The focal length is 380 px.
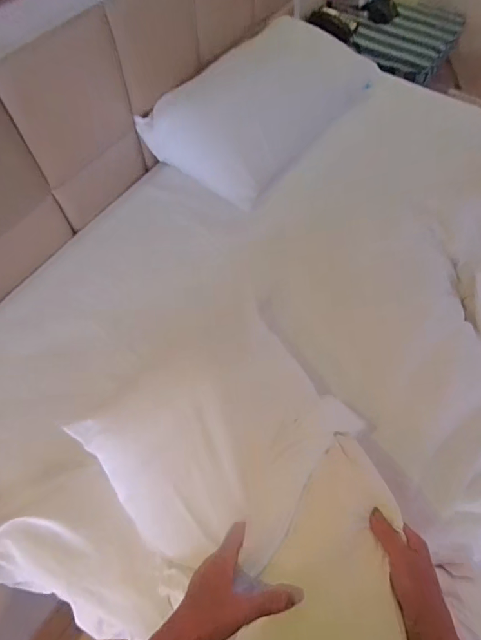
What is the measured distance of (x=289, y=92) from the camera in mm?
923

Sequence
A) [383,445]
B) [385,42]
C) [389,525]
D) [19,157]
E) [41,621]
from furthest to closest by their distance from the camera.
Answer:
1. [385,42]
2. [41,621]
3. [19,157]
4. [383,445]
5. [389,525]

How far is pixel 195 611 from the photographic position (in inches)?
14.72

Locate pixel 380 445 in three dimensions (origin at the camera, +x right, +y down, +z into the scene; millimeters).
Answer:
(248, 222, 670)

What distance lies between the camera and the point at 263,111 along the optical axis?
0.923 metres

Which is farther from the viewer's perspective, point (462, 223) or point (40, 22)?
point (462, 223)

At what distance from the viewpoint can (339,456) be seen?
509 millimetres

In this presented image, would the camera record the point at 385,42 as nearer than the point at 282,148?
No

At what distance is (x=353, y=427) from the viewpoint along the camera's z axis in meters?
0.600

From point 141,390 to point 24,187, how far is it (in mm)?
499

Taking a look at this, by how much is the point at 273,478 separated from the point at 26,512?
0.496 meters

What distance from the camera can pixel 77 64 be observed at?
74.8cm

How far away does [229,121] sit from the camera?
3.035 ft

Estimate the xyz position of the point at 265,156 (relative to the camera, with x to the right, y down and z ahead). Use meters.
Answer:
(0.065, -0.419, 0.966)

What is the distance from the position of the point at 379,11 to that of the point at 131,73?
1.080 metres

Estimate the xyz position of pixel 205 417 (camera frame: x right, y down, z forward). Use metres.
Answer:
(-0.051, 0.142, 0.551)

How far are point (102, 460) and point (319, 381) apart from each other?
41.1 cm

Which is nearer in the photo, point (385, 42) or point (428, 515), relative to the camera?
point (428, 515)

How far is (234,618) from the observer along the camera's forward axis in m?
0.368

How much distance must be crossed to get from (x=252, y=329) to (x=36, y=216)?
1.800ft

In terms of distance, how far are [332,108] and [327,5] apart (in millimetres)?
734

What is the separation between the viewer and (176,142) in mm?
969

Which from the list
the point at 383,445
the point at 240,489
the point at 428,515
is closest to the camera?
the point at 240,489
